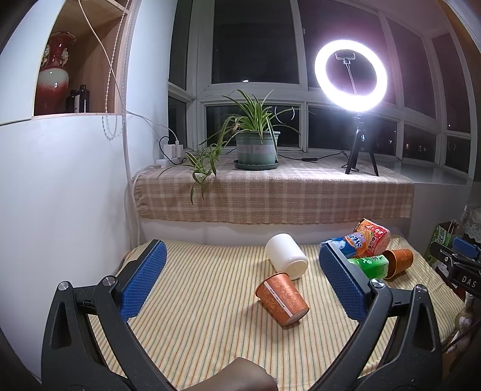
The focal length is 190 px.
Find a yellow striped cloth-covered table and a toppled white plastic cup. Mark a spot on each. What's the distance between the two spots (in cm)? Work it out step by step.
Yellow striped cloth-covered table: pixel (195, 316), depth ≈ 27.3 cm
Toppled white plastic cup: pixel (287, 260), depth ≈ 34.6 cm
Offset across the image ≈ 19.6 cm
Depth offset = 34.6 − 27.3 = 7.3 cm
Total distance = √(offset across the image² + depth offset²) = √(19.6² + 7.3²) = 20.9 cm
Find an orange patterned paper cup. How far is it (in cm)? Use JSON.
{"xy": [281, 301], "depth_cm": 25.3}
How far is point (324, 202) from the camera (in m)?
0.468
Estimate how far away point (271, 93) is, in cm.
105.8
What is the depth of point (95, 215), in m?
0.345
